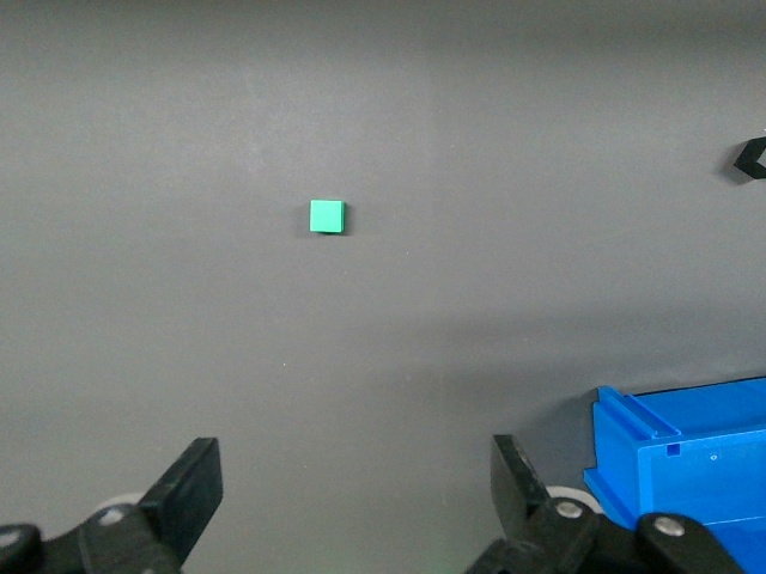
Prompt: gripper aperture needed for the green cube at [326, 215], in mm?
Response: 41

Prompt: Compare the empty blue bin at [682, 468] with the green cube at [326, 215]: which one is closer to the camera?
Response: green cube

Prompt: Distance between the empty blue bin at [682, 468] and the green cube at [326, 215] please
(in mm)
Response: 578

